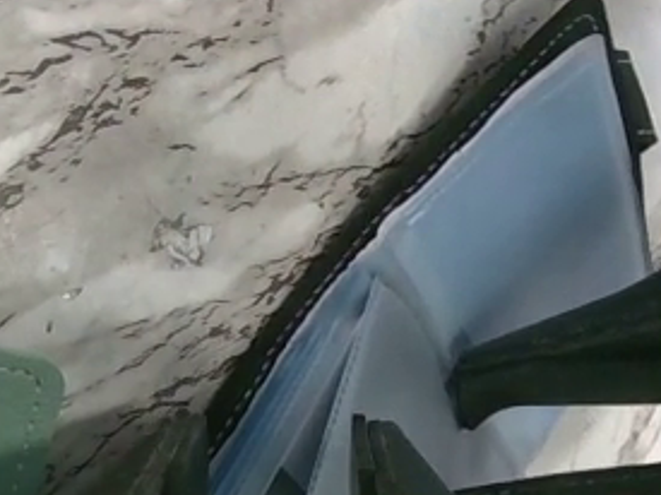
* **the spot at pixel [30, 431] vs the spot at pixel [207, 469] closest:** The spot at pixel [30, 431].
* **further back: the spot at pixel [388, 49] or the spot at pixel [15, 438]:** The spot at pixel [388, 49].
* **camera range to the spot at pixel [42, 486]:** 14.0 cm.
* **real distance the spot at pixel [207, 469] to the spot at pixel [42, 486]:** 2.6 cm.
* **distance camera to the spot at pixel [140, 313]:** 14.8 cm.
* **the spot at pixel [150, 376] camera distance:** 15.2 cm.
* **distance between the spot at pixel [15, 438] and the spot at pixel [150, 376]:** 2.9 cm.
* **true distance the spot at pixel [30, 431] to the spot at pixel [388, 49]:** 9.5 cm.
